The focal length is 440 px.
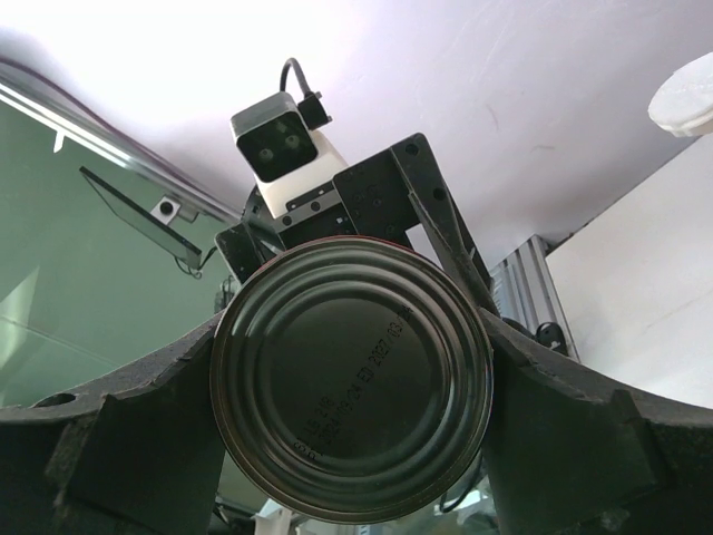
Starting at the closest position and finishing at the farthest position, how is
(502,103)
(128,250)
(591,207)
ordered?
1. (502,103)
2. (591,207)
3. (128,250)

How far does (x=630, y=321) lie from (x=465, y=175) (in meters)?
0.330

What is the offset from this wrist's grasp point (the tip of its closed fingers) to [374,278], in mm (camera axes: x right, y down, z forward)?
(5, -14, -46)

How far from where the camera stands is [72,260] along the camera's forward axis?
121.5 centimetres

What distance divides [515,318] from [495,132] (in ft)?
0.971

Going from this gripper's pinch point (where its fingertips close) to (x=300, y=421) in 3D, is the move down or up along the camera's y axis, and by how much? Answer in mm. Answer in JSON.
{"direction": "down", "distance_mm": 20}

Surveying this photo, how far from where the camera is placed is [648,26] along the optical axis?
1.804ft

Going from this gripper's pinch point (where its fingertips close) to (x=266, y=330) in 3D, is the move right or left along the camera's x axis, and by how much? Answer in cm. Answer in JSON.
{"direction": "left", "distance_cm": 2.1}

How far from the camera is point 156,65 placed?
0.646m

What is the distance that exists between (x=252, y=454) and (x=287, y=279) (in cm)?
4.3

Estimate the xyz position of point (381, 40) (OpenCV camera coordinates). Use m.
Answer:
(0.029, -0.311, 0.594)

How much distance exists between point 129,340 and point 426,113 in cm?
122.2

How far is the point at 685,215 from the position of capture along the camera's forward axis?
53.2 centimetres

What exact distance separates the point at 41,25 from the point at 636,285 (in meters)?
0.897

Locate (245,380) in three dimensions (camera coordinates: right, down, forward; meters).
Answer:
(-0.028, 0.027, 0.104)

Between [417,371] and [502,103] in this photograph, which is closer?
[417,371]

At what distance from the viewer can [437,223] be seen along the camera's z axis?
0.229m

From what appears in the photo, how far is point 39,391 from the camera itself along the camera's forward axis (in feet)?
5.512

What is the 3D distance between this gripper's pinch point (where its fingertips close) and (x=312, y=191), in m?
0.145

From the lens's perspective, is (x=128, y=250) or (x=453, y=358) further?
(x=128, y=250)

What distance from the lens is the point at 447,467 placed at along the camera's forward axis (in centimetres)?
10.3

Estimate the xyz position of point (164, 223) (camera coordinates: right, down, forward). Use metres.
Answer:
(-0.319, -0.071, 0.706)

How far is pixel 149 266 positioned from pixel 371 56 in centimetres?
89.3

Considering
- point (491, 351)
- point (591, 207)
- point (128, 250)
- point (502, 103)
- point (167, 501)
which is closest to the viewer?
point (167, 501)

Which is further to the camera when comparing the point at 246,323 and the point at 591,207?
the point at 591,207

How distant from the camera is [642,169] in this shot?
26.43 inches

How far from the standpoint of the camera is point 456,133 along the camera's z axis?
0.672m
